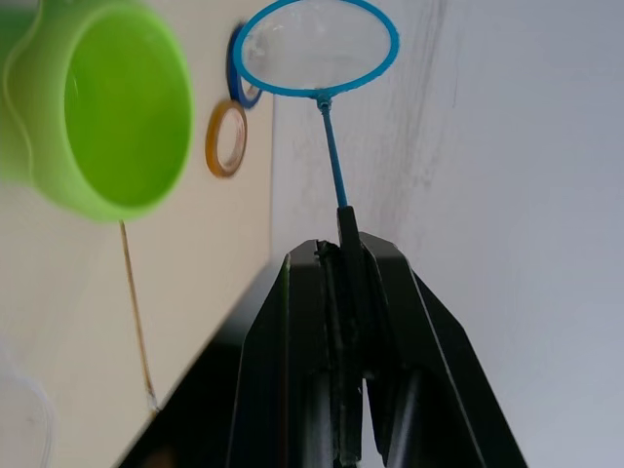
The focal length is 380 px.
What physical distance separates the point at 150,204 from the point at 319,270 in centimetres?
16.0

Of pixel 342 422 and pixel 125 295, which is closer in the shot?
pixel 342 422

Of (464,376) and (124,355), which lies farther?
(124,355)

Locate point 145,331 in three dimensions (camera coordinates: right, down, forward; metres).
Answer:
(-0.164, 0.098, 0.374)

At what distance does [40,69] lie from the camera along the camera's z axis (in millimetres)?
148

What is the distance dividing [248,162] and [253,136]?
36 millimetres

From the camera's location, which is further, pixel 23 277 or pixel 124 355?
pixel 124 355

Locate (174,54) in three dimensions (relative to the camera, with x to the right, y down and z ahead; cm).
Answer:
(-7.5, -9.6, 20.5)

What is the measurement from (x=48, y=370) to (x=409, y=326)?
0.965ft

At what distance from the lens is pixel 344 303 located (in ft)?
0.23

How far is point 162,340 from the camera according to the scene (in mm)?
406

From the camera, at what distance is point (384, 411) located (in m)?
0.06

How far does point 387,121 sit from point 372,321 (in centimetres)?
57.5

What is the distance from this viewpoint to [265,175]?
64.2 centimetres

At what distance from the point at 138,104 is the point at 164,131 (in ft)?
0.06

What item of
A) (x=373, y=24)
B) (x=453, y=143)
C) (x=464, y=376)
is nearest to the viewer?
(x=464, y=376)

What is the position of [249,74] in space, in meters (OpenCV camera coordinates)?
(-0.029, -0.073, 0.178)

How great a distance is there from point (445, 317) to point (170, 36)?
0.669ft

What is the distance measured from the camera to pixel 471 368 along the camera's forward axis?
6.0 centimetres

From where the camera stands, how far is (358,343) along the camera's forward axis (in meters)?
0.07

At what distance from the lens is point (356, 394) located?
6.6cm

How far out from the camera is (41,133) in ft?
0.49

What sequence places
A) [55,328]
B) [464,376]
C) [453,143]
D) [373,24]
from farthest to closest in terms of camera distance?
[453,143] > [55,328] > [373,24] > [464,376]
